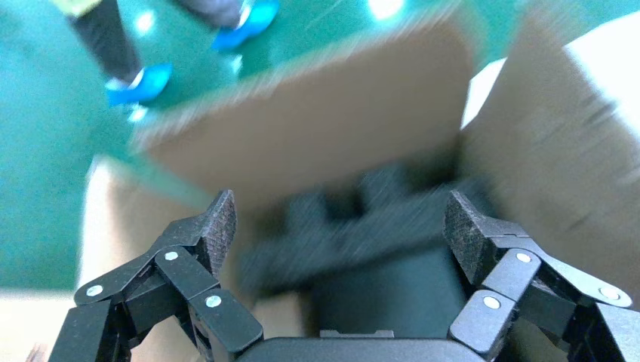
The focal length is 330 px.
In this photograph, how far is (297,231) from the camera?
32.3 cm

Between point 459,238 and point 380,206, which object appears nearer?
point 459,238

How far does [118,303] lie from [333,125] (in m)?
0.214

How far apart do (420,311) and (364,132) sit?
210mm

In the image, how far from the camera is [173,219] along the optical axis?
0.286 metres

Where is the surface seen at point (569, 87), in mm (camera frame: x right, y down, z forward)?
(135, -53, 176)

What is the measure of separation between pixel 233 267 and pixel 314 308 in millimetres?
115

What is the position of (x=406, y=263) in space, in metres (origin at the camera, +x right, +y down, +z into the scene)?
(0.098, 0.090, 0.376)

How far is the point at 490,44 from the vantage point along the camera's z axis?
431mm

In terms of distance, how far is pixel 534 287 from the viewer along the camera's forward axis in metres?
0.099

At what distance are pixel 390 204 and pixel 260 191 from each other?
5.10 inches

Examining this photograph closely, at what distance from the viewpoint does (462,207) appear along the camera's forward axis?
14.0cm

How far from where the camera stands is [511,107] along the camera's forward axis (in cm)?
23.5

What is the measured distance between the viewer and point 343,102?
256 millimetres

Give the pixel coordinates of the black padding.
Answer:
(377,226)

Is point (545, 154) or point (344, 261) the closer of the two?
point (545, 154)

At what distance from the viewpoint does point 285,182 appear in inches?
12.89

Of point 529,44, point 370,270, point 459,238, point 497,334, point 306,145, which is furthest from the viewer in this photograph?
point 370,270
